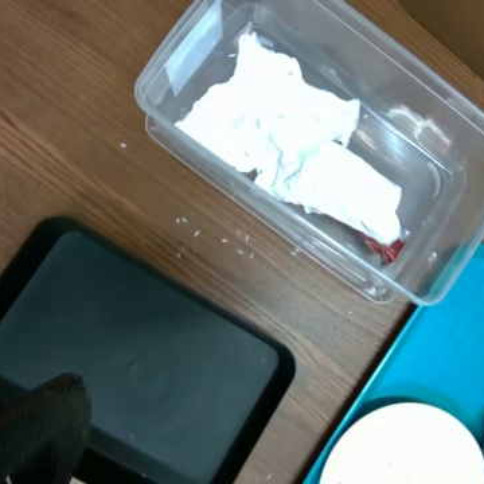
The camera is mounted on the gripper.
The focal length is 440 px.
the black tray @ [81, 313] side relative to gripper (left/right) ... Left.
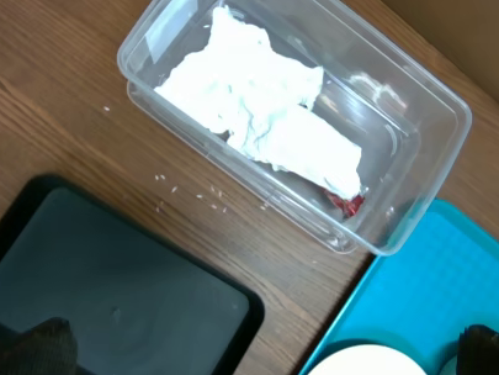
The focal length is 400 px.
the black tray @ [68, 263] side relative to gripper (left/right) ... Left.
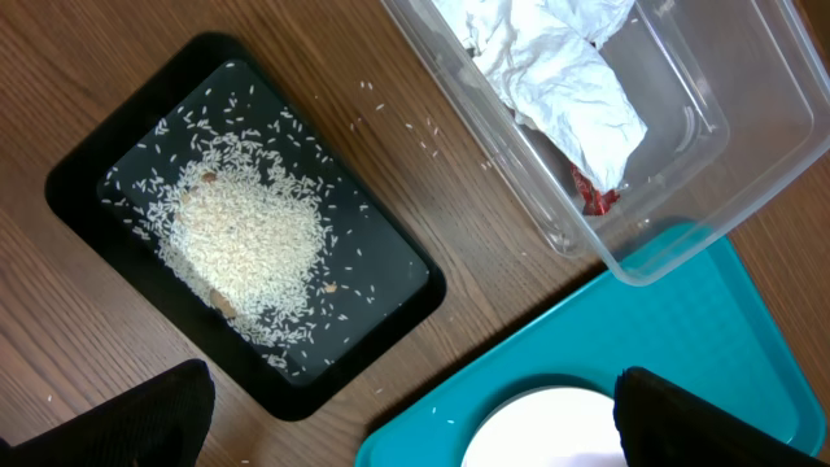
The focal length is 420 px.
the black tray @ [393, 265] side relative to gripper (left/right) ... Left.
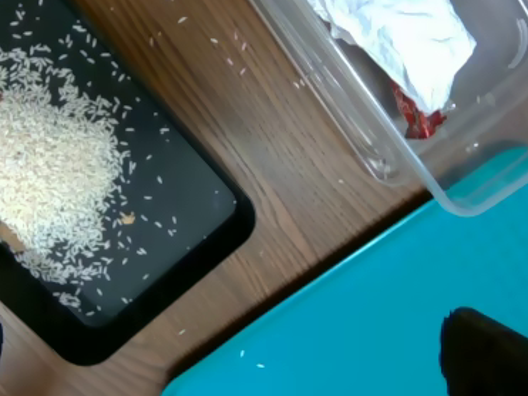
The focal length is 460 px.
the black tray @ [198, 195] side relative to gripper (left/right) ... Left.
